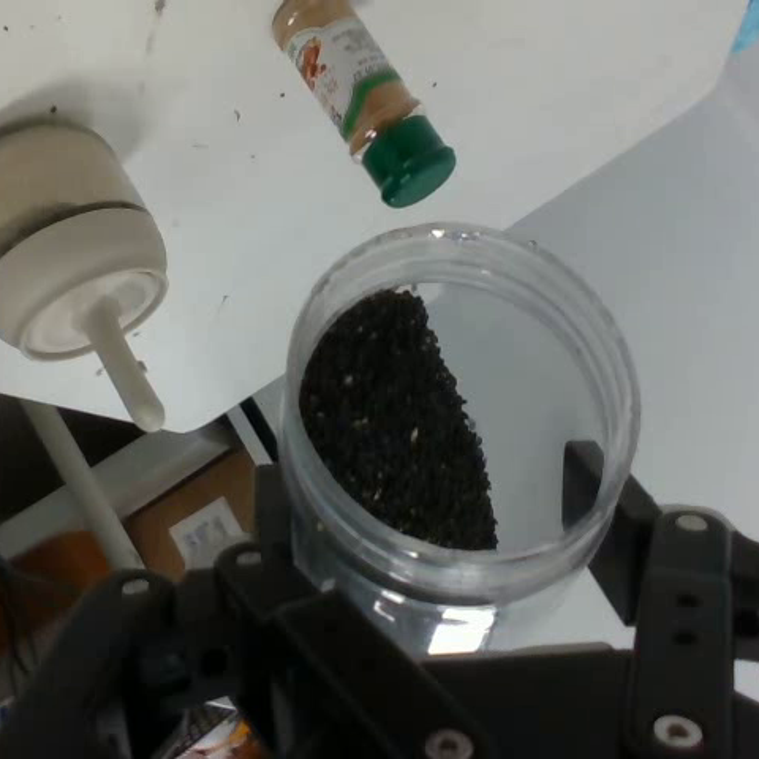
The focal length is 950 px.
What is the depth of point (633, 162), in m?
1.054
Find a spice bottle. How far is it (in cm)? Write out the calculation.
Pixel: (323, 35)
Opposite edges: (331, 116), (396, 71)
Apparent span = sqrt((396 - 331)^2 + (116 - 71)^2) = 79 px
True span ≈ 3.3 cm
Distance from the camera = focal length * true span / apparent span = 950 * 3.3 / 79 = 39.7 cm
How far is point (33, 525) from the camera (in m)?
1.383
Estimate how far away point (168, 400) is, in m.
0.836
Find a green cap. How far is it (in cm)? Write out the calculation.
Pixel: (407, 162)
Opposite edges: (376, 183), (442, 139)
Apparent span = sqrt((442 - 376)^2 + (183 - 139)^2) = 79 px
True span ≈ 3.2 cm
Distance from the camera = focal length * true span / apparent span = 950 * 3.2 / 79 = 38.5 cm
